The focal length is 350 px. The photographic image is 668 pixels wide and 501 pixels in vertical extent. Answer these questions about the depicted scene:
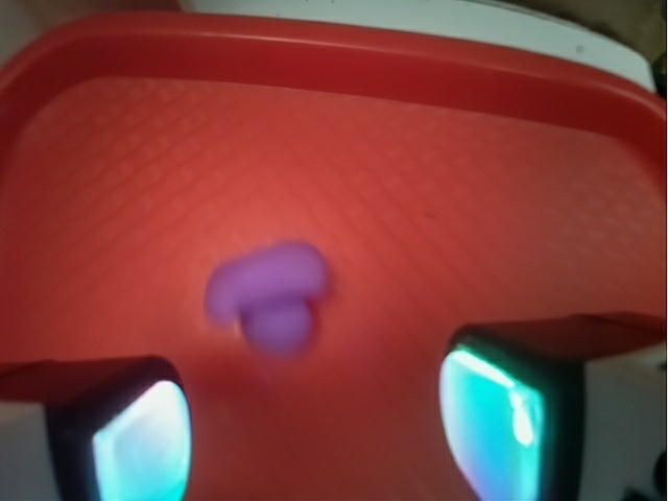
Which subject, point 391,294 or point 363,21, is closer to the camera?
point 391,294

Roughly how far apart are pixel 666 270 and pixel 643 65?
4.01 inches

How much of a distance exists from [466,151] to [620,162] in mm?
62

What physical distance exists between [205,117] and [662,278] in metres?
0.177

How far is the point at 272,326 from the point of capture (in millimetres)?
92

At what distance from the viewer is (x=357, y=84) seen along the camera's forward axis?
0.405ft

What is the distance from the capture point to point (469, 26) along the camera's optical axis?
14.1cm

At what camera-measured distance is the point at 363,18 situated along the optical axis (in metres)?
0.142

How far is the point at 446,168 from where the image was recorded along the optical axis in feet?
0.396

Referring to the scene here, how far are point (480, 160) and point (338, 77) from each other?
59 mm

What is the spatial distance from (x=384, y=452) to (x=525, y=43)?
0.171 m

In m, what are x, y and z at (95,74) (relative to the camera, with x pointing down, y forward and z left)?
(-0.069, 0.123, 0.084)

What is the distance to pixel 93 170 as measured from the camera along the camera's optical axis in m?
0.120

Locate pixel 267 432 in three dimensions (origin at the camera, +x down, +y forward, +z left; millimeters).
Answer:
(55, 105, 15)

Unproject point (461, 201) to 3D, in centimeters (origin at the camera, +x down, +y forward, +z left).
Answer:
(-1.9, 11.8, -5.0)

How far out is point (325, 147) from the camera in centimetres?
12.3

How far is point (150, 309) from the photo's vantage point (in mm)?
113

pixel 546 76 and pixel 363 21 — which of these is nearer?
pixel 546 76

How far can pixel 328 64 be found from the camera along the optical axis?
0.119 meters

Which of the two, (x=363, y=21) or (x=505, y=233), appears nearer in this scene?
(x=505, y=233)

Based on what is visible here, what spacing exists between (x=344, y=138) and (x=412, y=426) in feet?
0.324
